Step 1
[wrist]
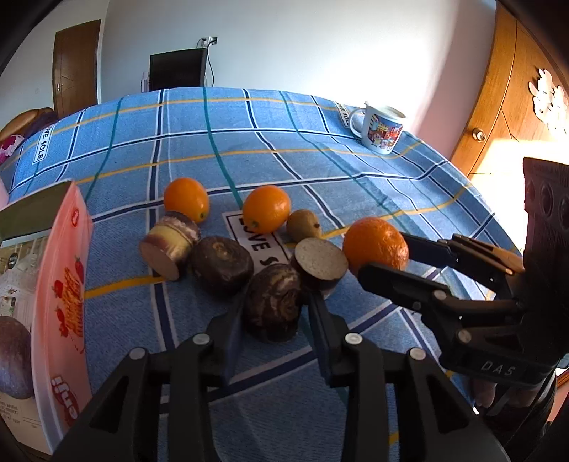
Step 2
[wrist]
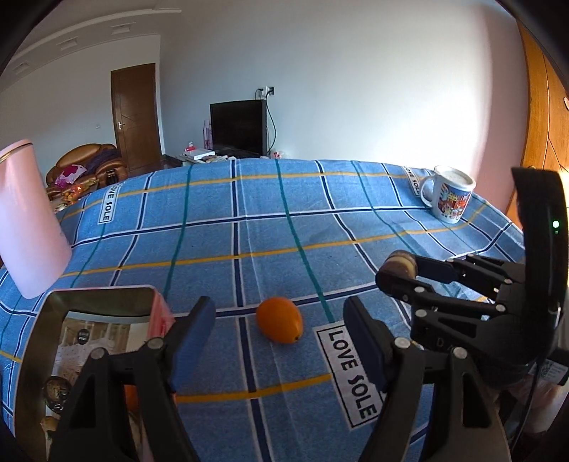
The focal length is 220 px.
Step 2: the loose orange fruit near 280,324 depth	16 centimetres
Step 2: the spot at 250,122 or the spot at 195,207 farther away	the spot at 250,122
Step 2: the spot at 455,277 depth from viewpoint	13 centimetres
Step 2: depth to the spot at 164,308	15 centimetres
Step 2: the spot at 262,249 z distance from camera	26 centimetres
